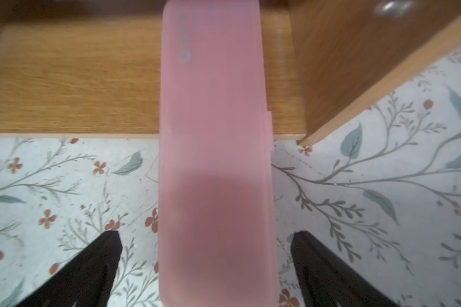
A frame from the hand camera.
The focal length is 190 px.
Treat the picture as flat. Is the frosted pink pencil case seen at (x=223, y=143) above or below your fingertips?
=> Above.
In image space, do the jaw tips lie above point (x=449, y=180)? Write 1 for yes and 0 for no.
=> 0.
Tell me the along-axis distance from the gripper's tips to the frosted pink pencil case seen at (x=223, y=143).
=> Around 4.6 centimetres.
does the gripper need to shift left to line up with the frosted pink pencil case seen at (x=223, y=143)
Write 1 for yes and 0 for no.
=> 0
